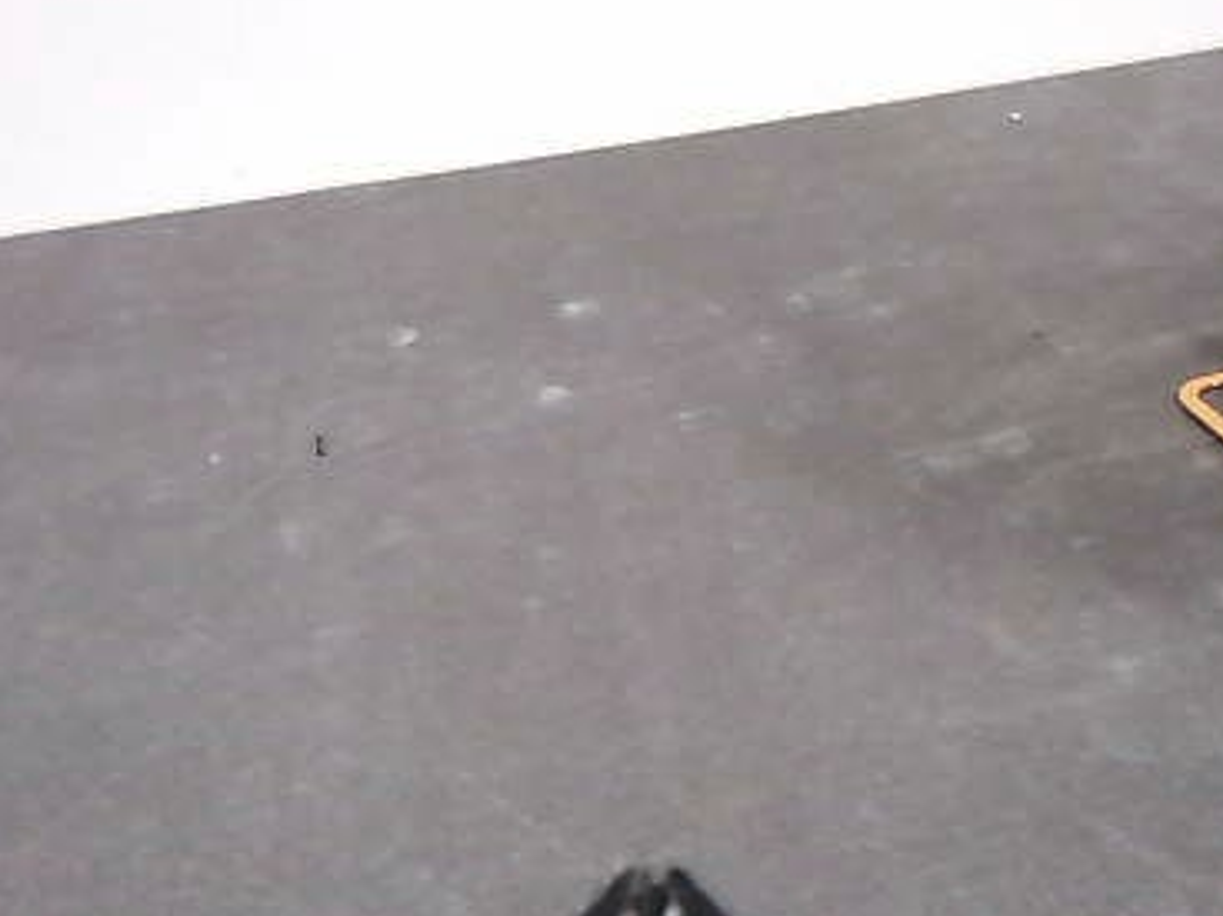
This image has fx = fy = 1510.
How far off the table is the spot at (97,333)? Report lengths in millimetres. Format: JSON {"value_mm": 0}
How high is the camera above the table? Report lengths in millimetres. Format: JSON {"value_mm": 214}
